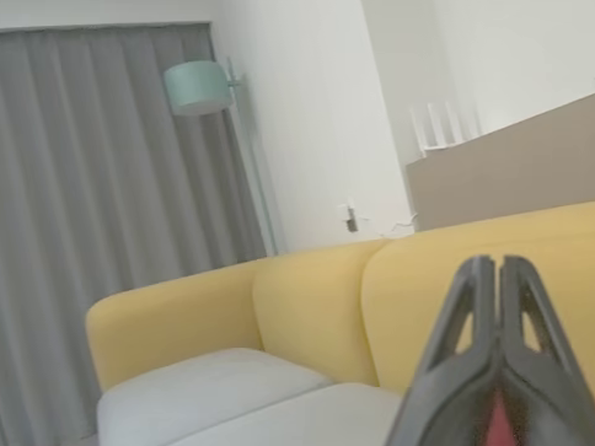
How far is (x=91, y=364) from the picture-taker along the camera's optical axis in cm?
348.9

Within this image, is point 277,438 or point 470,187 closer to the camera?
point 277,438

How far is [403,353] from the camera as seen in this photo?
55.53 inches

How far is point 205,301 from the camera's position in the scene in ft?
9.070

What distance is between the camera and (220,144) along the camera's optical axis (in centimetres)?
383.6

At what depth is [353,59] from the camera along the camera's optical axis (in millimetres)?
2087

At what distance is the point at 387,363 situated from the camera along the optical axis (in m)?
1.507

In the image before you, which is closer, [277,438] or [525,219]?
[525,219]

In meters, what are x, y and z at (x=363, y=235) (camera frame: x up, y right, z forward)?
(-0.048, 0.247, 2.327)

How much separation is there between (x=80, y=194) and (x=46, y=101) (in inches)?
19.98

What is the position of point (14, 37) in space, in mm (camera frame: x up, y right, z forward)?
(945, -1385, 3600)

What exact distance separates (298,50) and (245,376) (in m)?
1.336

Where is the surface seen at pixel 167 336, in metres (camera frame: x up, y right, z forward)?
(-0.464, -0.500, 2.721)

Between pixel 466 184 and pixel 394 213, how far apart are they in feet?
1.522

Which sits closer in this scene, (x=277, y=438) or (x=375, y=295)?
(x=277, y=438)

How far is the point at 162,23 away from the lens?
3.761 metres

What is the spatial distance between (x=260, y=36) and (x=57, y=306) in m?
1.698

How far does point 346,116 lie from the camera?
7.301 ft

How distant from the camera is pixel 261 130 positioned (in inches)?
130.35

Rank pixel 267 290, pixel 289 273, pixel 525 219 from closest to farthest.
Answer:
pixel 525 219, pixel 289 273, pixel 267 290

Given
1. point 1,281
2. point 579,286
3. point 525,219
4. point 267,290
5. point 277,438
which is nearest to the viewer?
point 579,286

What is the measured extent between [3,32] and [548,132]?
10.205 feet

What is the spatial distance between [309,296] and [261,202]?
169.3 cm
